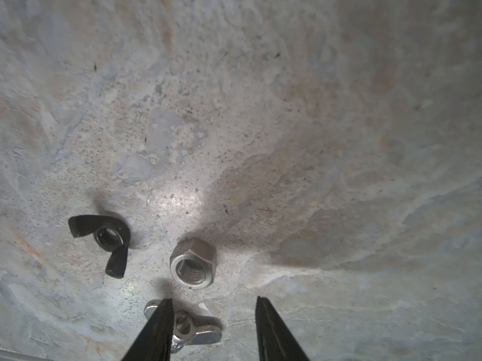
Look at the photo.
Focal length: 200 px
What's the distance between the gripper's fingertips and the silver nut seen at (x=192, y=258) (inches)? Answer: 1
